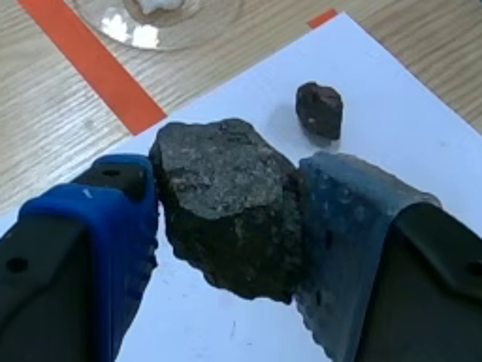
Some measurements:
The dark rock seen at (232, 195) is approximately 1.1 inches in width.
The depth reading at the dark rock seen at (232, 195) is 5.7 inches.
